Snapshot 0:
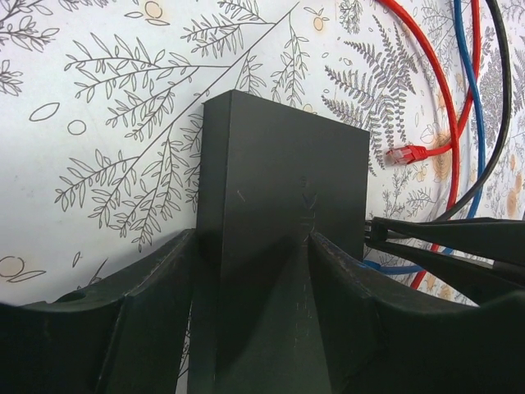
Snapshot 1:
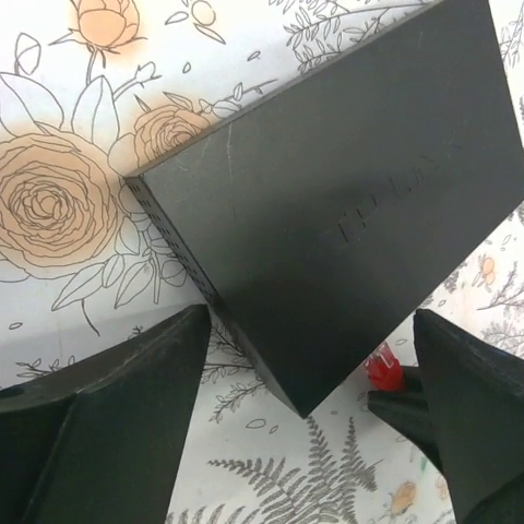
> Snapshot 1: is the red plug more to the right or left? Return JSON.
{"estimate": "right"}
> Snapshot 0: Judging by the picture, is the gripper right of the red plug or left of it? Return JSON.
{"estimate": "left"}
